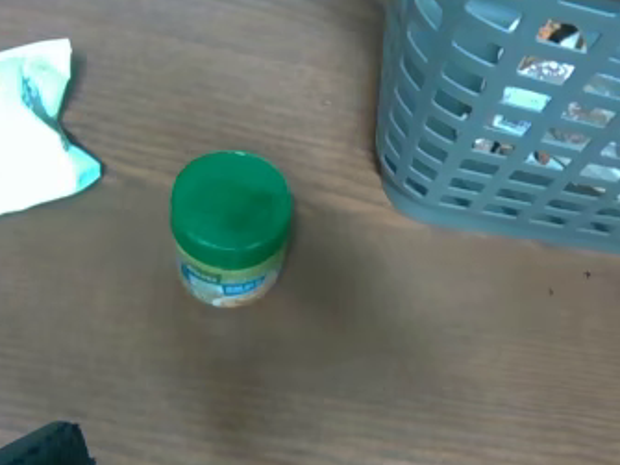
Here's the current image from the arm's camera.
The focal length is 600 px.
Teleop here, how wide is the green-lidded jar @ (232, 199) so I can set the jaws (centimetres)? Maybe 6.1 cm.
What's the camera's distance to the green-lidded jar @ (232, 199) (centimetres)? 33.2 cm or so.
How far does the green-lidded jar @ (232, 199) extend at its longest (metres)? About 0.093 m, I think.
